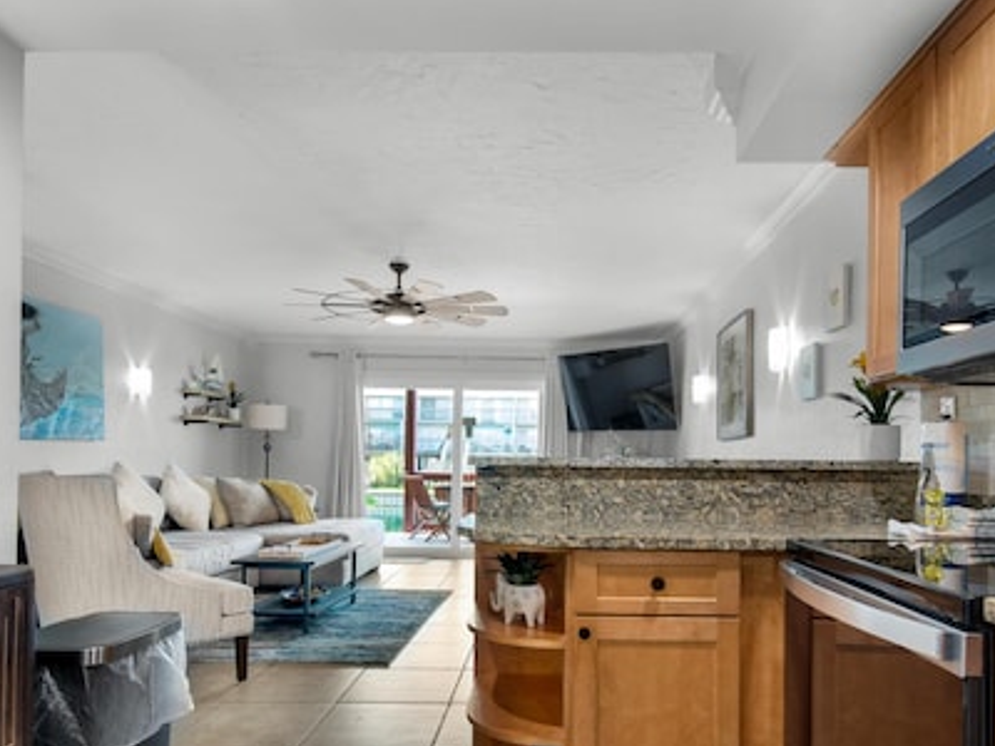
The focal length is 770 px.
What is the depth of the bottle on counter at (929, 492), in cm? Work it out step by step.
Endpoints: (931, 443), (931, 531)
Actual size ≈ 23.3 cm
Apparent size = 531 - 443 = 88 px
Distance = focal length · actual size / apparent size = 770 · 23.3 / 88 = 203.9 cm
